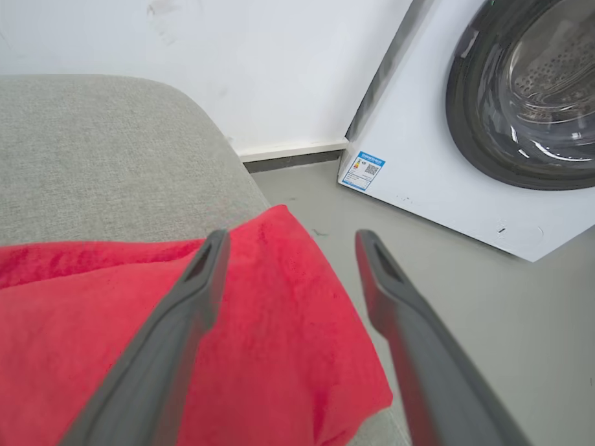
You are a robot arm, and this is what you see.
### What's the camera's distance to point <474, 230>, in cm?
About 93.2 centimetres

### Checking: how far is point <190, 166> from my camera right now, in cm?
About 27.5 centimetres

### Depth-wise, point <574, 125> or point <80, 329>: which comes first?
Point <80, 329>

### What distance is point <303, 100> from the camera at, in cm?
About 72.7 centimetres

### How far is it from point <190, 166> over to point <574, 125>, in cm?
About 82.7 centimetres

### Could you estimate how far point <562, 107> is from the camera, in cm?
About 68.3 centimetres

